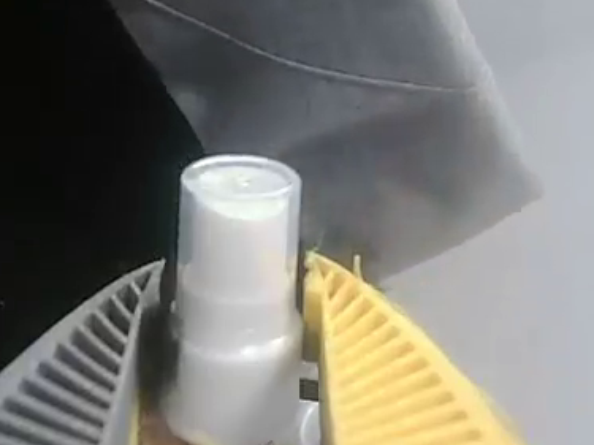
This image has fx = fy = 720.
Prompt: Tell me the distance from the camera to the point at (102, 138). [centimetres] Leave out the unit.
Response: 41.3

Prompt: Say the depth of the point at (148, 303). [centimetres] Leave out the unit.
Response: 11.8

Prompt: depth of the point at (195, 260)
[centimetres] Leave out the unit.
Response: 11.6

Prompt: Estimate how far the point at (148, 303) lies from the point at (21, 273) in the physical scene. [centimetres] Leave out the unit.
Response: 24.5

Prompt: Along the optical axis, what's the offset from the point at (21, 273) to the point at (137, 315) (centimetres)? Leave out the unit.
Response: -22.5

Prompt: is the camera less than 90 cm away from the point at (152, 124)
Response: yep

